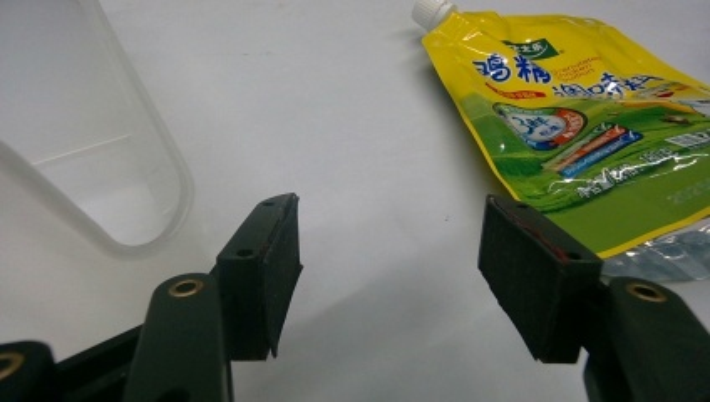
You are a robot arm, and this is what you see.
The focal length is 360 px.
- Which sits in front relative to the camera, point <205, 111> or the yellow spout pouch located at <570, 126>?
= yellow spout pouch located at <570, 126>
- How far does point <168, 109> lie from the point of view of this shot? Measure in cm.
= 18.4
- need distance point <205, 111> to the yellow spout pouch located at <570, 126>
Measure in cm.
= 17.3
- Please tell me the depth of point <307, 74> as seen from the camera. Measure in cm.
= 20.9
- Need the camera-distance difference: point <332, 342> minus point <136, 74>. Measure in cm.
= -9.1
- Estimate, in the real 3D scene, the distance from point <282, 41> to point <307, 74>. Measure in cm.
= 4.4
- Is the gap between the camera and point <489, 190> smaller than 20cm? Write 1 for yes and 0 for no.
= 1
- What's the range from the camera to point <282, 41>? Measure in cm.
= 23.3
